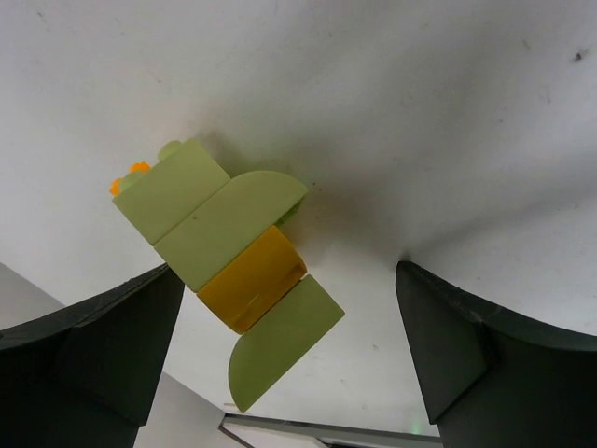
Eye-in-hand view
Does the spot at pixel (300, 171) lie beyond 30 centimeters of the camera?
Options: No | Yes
No
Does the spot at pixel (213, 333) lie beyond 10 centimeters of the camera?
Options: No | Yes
Yes
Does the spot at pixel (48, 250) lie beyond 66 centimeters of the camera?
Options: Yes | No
No
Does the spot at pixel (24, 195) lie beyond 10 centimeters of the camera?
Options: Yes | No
Yes
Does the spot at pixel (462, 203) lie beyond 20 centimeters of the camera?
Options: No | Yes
No
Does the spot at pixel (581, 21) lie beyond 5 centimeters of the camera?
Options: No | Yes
Yes
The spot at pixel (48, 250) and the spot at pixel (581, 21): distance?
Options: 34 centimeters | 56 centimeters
34 centimeters
